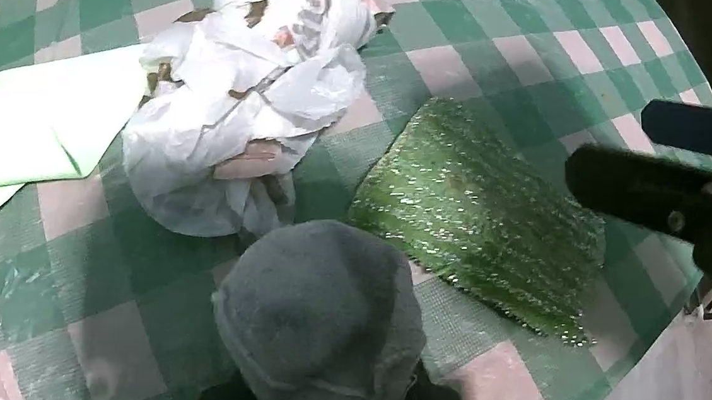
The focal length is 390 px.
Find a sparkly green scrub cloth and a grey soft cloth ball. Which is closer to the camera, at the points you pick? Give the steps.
Sparkly green scrub cloth: pixel (451, 197), depth ≈ 14.0 cm
Grey soft cloth ball: pixel (318, 317), depth ≈ 8.5 cm
Compare the depths: 8.5 < 14.0
Closer to the camera: grey soft cloth ball
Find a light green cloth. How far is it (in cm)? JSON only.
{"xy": [9, 129], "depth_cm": 11.8}
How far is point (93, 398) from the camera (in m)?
0.113
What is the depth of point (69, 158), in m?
0.127
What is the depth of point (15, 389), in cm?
10.4
